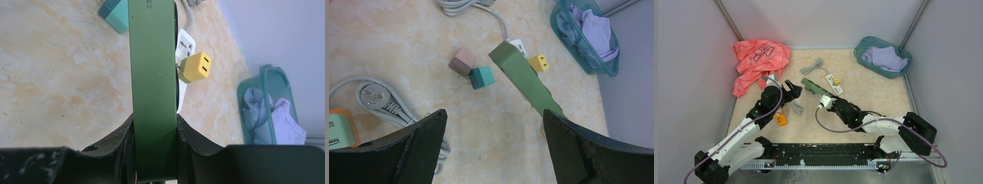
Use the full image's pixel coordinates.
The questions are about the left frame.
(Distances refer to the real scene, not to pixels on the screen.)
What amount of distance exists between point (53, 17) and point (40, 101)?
4.06 inches

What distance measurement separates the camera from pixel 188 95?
0.34m

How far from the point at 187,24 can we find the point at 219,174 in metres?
0.38

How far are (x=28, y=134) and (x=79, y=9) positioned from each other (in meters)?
0.17

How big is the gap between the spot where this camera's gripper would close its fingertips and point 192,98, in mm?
206

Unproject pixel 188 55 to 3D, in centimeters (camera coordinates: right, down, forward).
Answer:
(4.9, -7.2, 31.5)

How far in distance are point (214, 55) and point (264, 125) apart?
22.8cm

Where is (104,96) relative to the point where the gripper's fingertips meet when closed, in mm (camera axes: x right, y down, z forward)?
(-75, -16, 77)

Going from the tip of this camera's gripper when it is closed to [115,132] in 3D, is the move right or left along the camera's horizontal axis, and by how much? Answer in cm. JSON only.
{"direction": "left", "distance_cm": 2.4}

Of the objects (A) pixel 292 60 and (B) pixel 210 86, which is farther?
(A) pixel 292 60

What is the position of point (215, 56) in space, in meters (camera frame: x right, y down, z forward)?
(0.141, -0.096, 0.436)

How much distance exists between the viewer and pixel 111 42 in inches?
9.66

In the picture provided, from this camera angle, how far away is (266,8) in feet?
1.53

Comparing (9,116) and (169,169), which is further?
(9,116)

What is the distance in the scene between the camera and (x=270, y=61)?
0.54 meters

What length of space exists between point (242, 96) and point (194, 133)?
443 mm

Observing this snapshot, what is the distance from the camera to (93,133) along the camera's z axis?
8.22 inches

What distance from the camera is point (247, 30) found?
0.53 metres

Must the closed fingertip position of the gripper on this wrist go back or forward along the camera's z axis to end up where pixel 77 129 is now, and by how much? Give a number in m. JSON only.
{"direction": "forward", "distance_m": 0.048}

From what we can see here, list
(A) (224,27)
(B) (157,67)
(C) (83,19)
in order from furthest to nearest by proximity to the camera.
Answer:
(A) (224,27) → (C) (83,19) → (B) (157,67)

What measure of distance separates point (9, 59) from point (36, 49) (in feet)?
0.09

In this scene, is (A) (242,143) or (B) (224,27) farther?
(B) (224,27)

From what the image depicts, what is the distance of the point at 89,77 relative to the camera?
8.54 inches

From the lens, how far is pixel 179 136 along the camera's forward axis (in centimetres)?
9.9

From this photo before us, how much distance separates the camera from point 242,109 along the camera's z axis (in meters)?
0.46

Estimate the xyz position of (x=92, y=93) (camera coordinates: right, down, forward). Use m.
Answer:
(-0.091, 0.001, 0.216)

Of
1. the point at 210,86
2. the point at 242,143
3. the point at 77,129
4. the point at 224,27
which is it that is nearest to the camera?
the point at 77,129
